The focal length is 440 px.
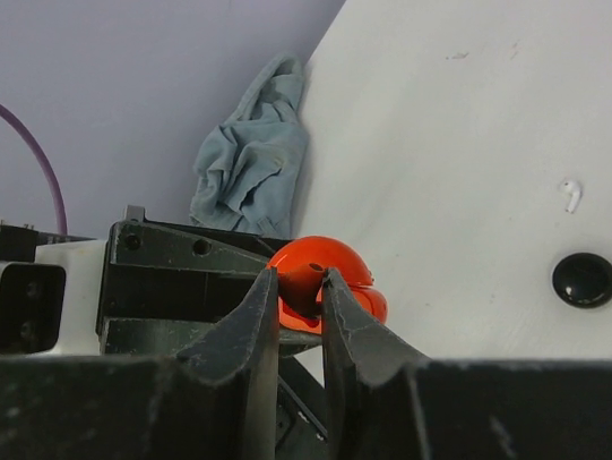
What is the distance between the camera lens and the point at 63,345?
0.216m

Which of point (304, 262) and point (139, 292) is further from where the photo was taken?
point (139, 292)

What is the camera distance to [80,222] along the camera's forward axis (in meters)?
0.674

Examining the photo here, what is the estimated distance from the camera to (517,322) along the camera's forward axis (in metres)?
0.410

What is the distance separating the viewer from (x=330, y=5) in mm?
773

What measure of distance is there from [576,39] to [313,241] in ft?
1.503

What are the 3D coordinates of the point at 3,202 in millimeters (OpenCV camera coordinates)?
(-412, -38, 598)

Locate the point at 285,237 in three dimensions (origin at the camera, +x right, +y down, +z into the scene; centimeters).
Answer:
(-2.8, 1.0, 60.8)

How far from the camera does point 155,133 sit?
0.685 metres

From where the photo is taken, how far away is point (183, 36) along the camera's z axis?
648 millimetres

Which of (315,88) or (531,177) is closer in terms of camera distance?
(531,177)

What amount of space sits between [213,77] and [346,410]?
0.713 m

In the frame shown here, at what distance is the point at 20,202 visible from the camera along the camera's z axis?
0.612m

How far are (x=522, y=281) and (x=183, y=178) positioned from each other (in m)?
0.546

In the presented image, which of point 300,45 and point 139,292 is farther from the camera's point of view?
point 300,45

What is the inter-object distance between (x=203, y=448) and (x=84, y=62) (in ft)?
2.157

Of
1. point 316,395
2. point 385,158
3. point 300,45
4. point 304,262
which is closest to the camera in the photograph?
point 304,262

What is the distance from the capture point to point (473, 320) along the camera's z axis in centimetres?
43.5

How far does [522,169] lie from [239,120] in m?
0.427

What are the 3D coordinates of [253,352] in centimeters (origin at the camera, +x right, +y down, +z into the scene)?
(-0.9, 2.2, 8.0)

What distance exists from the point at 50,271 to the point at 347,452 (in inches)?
7.40

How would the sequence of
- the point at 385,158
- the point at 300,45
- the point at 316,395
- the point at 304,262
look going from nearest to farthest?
the point at 304,262, the point at 316,395, the point at 385,158, the point at 300,45

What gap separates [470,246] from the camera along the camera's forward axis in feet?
1.516
